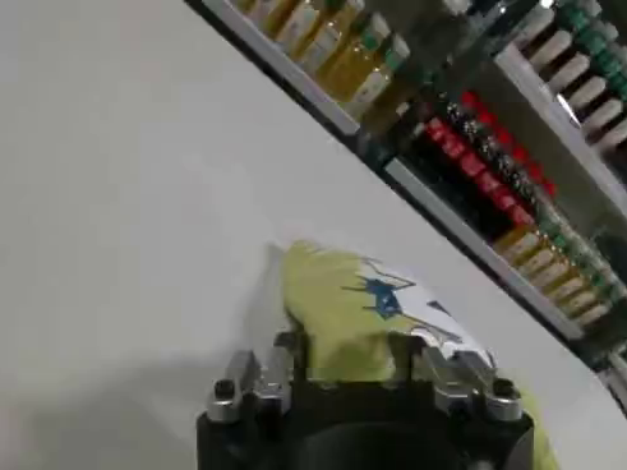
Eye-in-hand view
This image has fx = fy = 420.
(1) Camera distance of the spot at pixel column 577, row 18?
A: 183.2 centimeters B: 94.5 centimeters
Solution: B
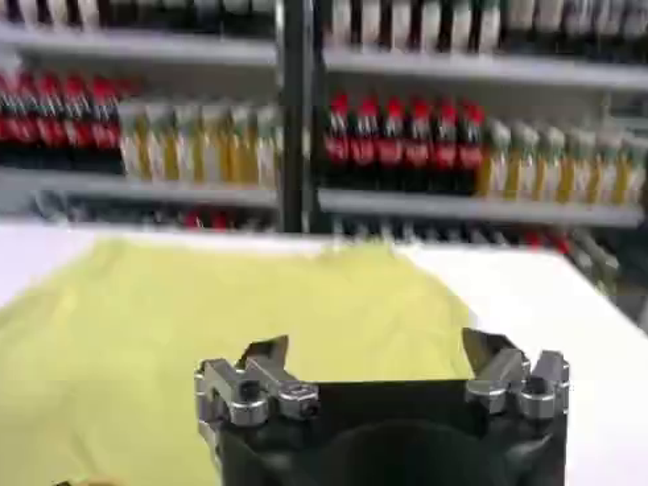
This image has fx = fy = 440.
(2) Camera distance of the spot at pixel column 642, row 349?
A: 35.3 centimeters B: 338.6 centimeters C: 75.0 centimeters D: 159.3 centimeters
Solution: A
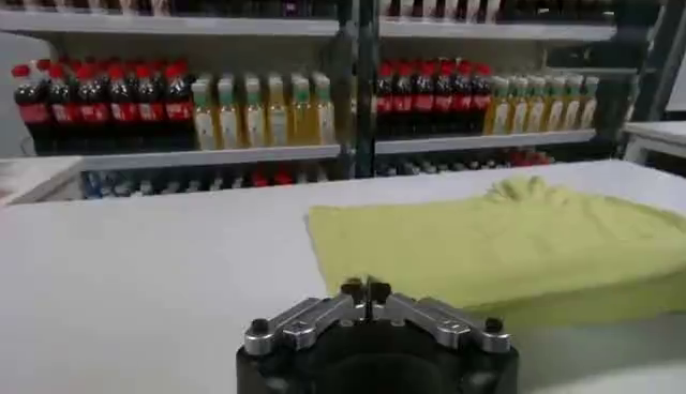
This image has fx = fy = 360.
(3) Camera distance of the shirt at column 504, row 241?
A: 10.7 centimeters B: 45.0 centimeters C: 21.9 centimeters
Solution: B
